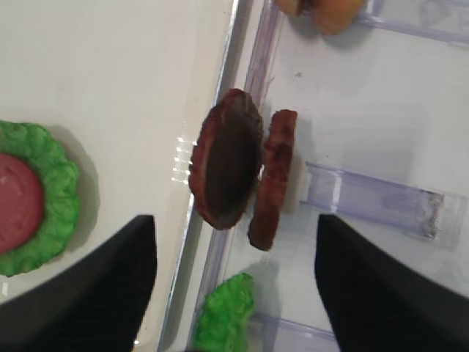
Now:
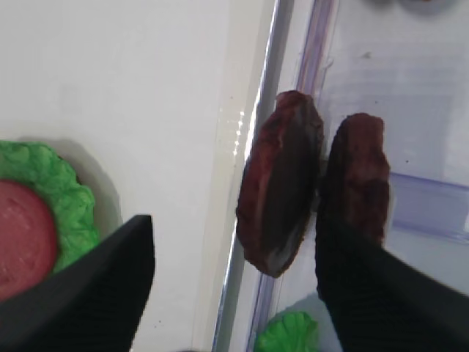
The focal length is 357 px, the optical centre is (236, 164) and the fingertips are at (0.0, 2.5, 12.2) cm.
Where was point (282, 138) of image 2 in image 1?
[224, 116]
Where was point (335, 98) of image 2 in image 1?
[275, 105]
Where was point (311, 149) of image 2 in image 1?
[252, 138]
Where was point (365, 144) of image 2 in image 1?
[280, 125]
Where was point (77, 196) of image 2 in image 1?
[64, 170]
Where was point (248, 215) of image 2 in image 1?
[196, 167]
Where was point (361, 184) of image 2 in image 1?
[273, 146]
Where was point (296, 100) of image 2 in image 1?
[236, 93]
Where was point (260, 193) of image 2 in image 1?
[205, 150]
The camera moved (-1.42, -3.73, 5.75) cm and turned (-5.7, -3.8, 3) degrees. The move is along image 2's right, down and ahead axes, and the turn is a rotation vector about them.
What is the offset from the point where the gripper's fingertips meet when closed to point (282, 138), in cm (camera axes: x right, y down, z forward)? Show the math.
Same point in image 1: (224, 116)
Lens distortion: small
With the camera's turn undone = (224, 116) rotated by (5.7, 3.8, -3) degrees = (244, 79)
Shift in y = 79 − 138 = -59 px
Pixels from centre = 79 − 164 = -85 px
Depth = (focal length × move down − pixels from centre × move ahead) / shift = (357 × (-3.73) − (-85) × 5.75) / (-59) = (-1331.61 − (-488.75)) / (-59) = -842.86 / (-59) = 14.3 cm
Right of the camera = (x − centre x) × depth / focal length = (282 − 236) × 14.3 / 357 = 1.8 cm
Down from the camera = (y − centre y) × depth / focal length = (138 − 164) × 14.3 / 357 = -1.0 cm
Offset = (right, down, depth) − fingertips = (1.8, -1.0, 14.3) − (0.0, 2.5, 12.2) = (1.8, -3.5, 2.1) cm
If I closed now, would that point be between the fingertips? no
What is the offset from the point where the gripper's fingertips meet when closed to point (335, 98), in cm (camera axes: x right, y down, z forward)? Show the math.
Same point in image 1: (275, 105)
Lens distortion: small
With the camera's turn undone = (275, 105) rotated by (5.7, 3.8, -3) degrees = (296, 64)
Shift in x = 296 − 335 = -39 px
Pixels from centre = 296 − 236 = 60 px
Depth = (focal length × move right − pixels from centre × move ahead) / shift = (357 × (-1.42) − 60 × 5.75) / (-39) = (-506.94 − 345) / (-39) = -851.94 / (-39) = 21.8 cm
Right of the camera = (x − centre x) × depth / focal length = (335 − 236) × 21.8 / 357 = 6.0 cm
Down from the camera = (y − centre y) × depth / focal length = (98 − 164) × 21.8 / 357 = -4.0 cm
Offset = (right, down, depth) − fingertips = (6.0, -4.0, 21.8) − (0.0, 2.5, 12.2) = (6.0, -6.5, 9.6) cm
If I closed now, would that point be between the fingertips? no
